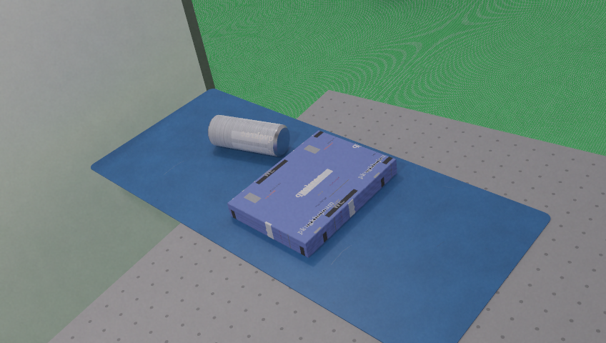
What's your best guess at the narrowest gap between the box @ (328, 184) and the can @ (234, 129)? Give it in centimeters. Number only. 2.6
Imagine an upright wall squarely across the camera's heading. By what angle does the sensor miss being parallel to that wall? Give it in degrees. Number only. 38
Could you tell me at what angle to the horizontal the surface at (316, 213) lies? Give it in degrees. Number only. 0
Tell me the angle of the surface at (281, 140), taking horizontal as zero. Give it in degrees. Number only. 90
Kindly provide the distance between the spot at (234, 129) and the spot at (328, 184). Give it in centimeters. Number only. 21.0
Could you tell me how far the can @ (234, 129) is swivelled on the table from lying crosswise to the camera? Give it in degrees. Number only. 26
